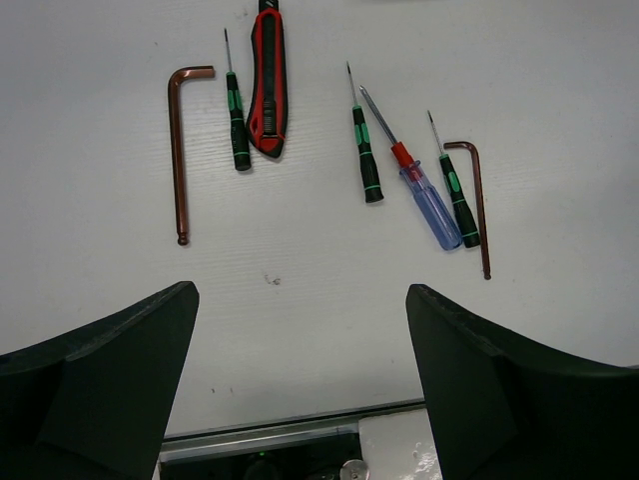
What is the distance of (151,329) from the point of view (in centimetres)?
11.0

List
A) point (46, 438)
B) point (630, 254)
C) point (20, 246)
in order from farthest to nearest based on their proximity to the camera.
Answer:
1. point (630, 254)
2. point (20, 246)
3. point (46, 438)

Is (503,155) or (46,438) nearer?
(46,438)

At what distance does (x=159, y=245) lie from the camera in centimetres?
38.7

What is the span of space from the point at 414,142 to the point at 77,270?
363 mm

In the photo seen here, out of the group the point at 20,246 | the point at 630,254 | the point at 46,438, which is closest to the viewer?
the point at 46,438

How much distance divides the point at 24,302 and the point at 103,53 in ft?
0.850

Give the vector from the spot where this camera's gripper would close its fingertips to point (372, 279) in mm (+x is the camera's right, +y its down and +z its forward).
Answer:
(64, 17, 247)

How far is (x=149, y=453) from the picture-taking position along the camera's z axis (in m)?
0.110

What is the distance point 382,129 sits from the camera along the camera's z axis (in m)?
0.400

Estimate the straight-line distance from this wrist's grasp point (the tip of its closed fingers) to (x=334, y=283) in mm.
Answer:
247

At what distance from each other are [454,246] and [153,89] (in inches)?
13.45

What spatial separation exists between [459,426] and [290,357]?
1.007ft

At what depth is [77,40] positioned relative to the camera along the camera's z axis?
0.386m

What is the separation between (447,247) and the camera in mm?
393

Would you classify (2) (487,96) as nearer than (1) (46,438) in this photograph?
No

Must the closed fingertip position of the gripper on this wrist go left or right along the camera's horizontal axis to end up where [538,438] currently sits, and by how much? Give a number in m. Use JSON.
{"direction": "right", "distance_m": 0.042}

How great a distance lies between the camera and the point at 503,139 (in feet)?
1.332

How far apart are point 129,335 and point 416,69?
1.308 ft

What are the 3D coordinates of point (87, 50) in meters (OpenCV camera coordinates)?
(-0.229, -0.196, 0.386)

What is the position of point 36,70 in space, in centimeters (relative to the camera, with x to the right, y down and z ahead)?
(-27.8, -17.5, 38.3)

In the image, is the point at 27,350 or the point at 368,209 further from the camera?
the point at 368,209

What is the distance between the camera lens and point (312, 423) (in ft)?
1.287

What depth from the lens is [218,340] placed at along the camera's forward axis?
1.272 ft

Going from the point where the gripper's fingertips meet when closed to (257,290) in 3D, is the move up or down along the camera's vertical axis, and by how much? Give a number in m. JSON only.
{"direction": "down", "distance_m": 0.027}

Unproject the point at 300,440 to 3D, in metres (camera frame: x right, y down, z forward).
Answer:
(-0.016, 0.196, 0.393)

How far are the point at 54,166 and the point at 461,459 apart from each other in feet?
1.419
